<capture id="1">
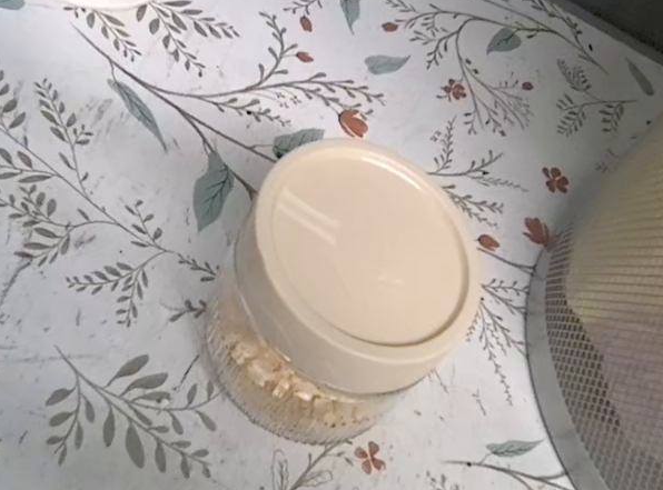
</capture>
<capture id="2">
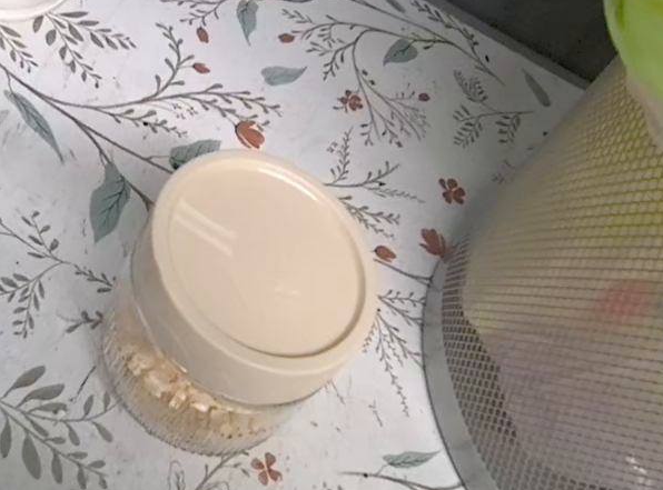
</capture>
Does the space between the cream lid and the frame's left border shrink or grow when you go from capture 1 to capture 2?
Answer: Shrink
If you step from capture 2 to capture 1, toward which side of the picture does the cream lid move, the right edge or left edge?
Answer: Right edge
